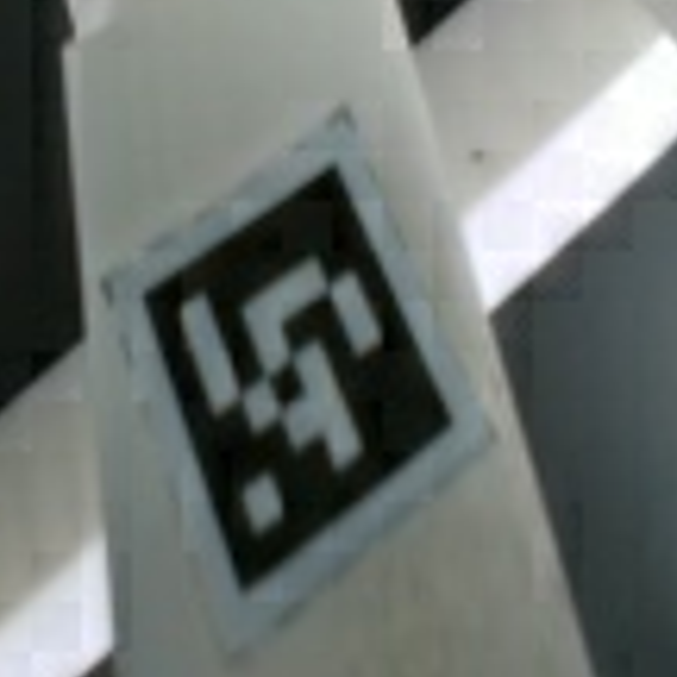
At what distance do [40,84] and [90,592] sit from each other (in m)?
0.06

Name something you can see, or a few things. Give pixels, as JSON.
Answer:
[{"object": "held leg", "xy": [322, 416]}]

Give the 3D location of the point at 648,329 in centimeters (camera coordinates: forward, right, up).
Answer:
(29.5, 9.1, 0.2)

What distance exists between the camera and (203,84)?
0.09 metres

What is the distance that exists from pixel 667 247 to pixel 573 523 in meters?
0.07

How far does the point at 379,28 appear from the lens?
92 millimetres

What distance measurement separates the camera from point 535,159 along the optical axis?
19.8cm

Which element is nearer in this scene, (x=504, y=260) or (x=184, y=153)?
(x=184, y=153)

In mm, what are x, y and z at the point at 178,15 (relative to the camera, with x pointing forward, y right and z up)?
(93, -15, 17)

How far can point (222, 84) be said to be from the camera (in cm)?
8.9

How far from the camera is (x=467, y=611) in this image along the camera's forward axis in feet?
0.24

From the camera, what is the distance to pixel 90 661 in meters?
0.20

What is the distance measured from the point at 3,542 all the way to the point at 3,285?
0.03 meters

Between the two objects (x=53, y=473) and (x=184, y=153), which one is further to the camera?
(x=53, y=473)

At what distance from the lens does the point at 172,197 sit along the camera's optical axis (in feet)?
0.28

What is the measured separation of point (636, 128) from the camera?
0.21m

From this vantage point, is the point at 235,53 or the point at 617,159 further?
the point at 617,159
